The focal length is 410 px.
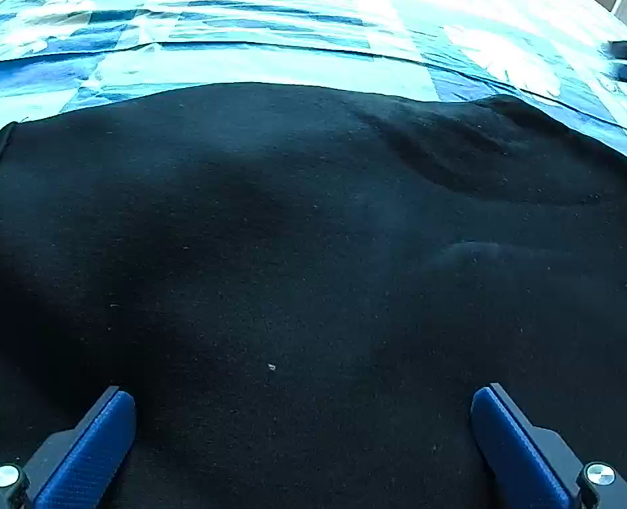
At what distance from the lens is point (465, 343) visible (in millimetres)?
115

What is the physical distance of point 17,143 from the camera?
13.1cm

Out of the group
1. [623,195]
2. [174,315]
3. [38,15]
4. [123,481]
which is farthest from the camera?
[38,15]

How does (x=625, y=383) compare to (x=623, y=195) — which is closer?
(x=625, y=383)

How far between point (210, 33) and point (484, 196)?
0.213 m

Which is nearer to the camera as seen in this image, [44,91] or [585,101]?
[44,91]

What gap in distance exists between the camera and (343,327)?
0.364ft

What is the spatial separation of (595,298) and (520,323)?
0.163 feet

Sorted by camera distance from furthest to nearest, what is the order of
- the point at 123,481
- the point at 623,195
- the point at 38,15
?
the point at 38,15, the point at 623,195, the point at 123,481

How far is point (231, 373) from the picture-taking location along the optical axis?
98mm

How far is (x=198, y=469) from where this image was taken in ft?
0.284

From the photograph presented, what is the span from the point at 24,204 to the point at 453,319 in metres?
0.144

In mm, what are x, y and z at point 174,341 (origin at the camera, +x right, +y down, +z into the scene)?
(-36, 22, 101)

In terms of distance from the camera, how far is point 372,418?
98 millimetres

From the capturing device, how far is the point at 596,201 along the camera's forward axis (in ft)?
0.617

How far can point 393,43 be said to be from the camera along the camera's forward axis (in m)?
0.278

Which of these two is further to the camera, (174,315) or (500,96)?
(500,96)

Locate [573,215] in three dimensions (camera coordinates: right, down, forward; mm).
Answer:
(129, -21, 175)

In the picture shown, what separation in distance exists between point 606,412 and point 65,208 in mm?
195

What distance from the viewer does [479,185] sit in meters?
0.168

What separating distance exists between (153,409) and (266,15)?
0.292m

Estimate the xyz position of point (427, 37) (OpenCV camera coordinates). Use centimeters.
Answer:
(9.5, -18.2, 30.1)

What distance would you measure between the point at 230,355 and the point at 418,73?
232 millimetres
